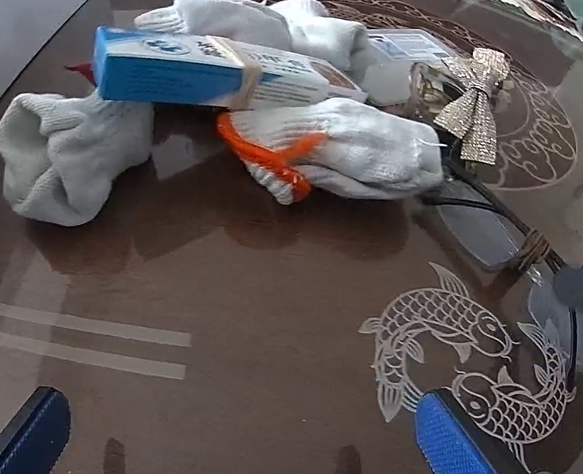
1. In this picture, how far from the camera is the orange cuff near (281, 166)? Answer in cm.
It's 18.1 centimeters away.
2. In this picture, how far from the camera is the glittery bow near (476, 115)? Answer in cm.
It's 21.8 centimeters away.
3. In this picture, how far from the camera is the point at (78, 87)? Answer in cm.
It's 25.4 centimeters away.
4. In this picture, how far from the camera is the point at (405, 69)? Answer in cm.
It's 25.6 centimeters away.
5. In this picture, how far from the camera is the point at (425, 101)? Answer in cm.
It's 25.3 centimeters away.
